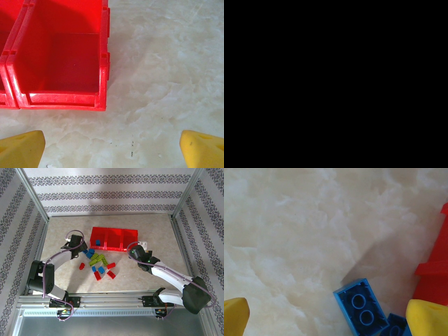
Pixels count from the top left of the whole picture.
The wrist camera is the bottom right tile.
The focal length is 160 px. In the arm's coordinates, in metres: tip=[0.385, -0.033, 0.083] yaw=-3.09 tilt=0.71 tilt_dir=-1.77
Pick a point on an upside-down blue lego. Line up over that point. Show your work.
Upside-down blue lego: pixel (361, 310)
Going straight down, the gripper lands at: (312, 298)
Offset right in the image ≈ 0.043 m
Offset up in the image ≈ -0.010 m
Image right, in the arm's axes = (cos(yaw), sin(yaw)) = (cos(-3.09), sin(-3.09)) = (-0.999, -0.052)
Image up, in the arm's axes = (-sin(yaw), cos(yaw)) = (0.052, -0.999)
Move = offset right · image right + offset up · image up = 0.043 · (-0.999, -0.052) + (-0.010) · (0.052, -0.999) = (-0.043, 0.008) m
New position = tip + move = (0.385, -0.033) + (-0.043, 0.008) = (0.342, -0.025) m
Length of the move = √((-0.043)² + 0.008²) = 0.044 m
Lined up already (within 0.02 m)? 0.044 ≥ 0.02, so no
